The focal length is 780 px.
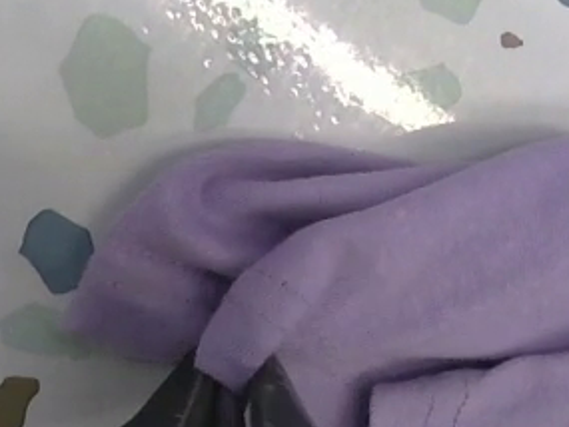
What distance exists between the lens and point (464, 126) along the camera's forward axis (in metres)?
0.155

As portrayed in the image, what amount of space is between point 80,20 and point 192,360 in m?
0.060

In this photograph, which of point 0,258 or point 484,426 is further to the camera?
point 484,426

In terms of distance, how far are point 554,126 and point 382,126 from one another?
0.129 feet

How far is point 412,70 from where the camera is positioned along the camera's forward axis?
0.485 ft

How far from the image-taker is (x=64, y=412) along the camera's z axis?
0.143 meters

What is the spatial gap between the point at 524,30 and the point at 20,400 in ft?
0.388

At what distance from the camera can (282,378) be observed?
0.415 feet

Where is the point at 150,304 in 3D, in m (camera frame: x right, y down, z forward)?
(-0.024, 0.016, 0.140)

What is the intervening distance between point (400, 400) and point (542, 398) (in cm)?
3.1

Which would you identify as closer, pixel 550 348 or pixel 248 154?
pixel 248 154

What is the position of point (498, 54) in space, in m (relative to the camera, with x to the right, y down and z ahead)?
(0.042, -0.031, 0.153)

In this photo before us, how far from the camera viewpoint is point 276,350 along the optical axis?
0.455ft

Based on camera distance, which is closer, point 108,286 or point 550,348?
point 108,286

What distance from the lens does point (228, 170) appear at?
0.452 ft

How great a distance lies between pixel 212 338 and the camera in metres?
0.137

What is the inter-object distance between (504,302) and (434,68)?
4.6 cm

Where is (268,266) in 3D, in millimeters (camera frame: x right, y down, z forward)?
(-3, 9, 137)

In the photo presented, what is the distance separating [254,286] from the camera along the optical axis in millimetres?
136

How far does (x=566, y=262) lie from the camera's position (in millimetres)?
150
